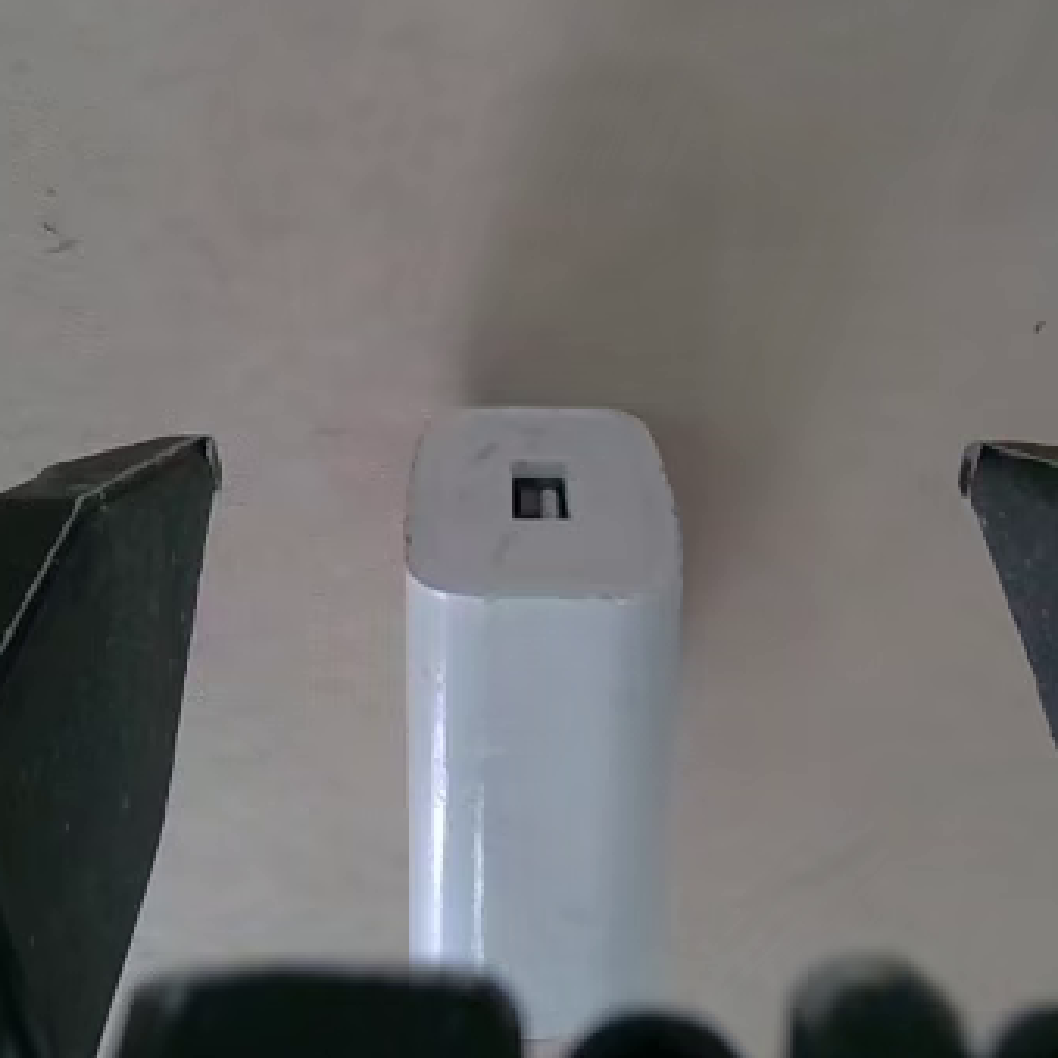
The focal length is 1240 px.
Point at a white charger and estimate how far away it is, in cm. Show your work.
Pixel: (541, 688)
Edges: (407, 725), (672, 725)
Apparent size = 672 - 407 = 265 px
Actual size: about 2.3 cm
Depth = focal length * actual size / apparent size = 1240 * 2.3 / 265 = 10.8 cm
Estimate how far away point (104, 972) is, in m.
0.075
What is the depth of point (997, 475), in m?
0.102
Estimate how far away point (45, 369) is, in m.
0.125
